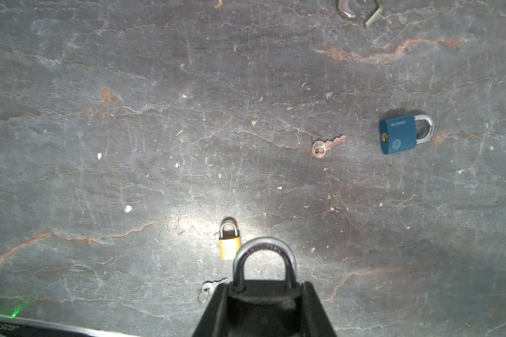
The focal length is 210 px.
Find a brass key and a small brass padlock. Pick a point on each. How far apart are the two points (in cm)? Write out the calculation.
Brass key: pixel (325, 146), depth ≈ 24.4 cm
Small brass padlock: pixel (229, 245), depth ≈ 24.4 cm
Gap across the image ≈ 15.5 cm
Depth gap = 24.4 - 24.4 = 0.0 cm
Distance = sqrt(gap across the image^2 + depth gap^2) = sqrt(15.5^2 + 0.0^2) = 15.5 cm
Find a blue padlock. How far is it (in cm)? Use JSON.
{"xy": [399, 134], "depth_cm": 23.7}
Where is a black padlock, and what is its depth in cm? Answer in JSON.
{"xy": [262, 317], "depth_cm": 8.1}
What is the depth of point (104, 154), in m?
0.222
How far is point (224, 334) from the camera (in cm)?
7.9
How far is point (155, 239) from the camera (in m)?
0.244
